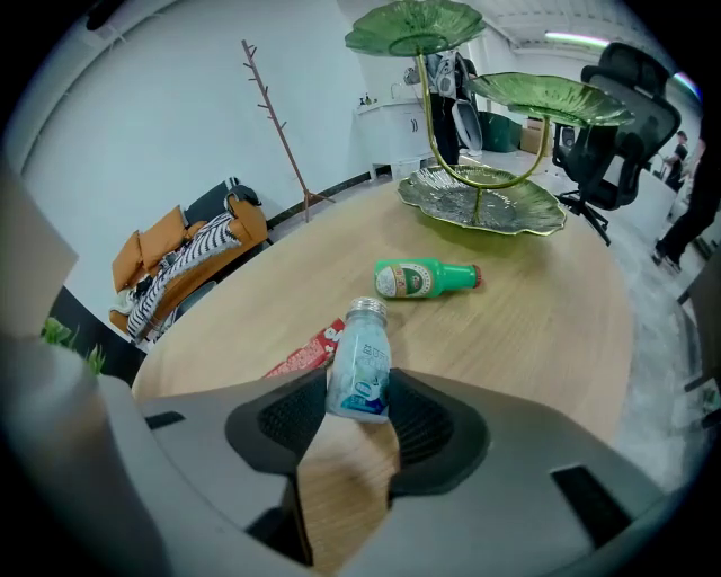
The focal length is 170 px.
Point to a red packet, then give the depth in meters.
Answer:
[302, 355], 0.138 meters

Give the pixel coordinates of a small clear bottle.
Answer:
[361, 367]

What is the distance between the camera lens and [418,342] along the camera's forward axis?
0.13m

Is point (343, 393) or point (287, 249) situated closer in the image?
point (343, 393)

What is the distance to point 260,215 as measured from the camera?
4.357 ft

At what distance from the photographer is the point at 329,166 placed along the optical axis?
1.62 meters

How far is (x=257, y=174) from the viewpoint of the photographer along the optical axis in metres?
1.34

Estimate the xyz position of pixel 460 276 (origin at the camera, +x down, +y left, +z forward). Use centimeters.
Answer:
(-0.9, -8.7, 13.2)

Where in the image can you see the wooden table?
(540,327)

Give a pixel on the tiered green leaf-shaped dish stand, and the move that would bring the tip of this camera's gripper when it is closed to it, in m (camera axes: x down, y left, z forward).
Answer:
(484,200), offset (-0.190, -0.206, 0.108)

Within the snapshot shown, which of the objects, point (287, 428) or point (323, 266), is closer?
point (287, 428)

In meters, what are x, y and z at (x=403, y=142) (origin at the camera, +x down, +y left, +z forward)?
(-1.409, -0.442, 1.341)

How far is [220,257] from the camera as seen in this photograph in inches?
40.20

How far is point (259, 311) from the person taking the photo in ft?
0.67

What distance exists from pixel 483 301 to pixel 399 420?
125mm

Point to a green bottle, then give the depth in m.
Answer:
(423, 276), 0.134 m

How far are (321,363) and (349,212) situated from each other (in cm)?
27.7

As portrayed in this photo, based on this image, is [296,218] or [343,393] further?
[296,218]

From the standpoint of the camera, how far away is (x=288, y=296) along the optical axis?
208 millimetres

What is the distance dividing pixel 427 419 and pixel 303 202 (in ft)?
6.74

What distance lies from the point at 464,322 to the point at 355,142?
2174 millimetres

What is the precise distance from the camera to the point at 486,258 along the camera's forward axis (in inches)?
6.48
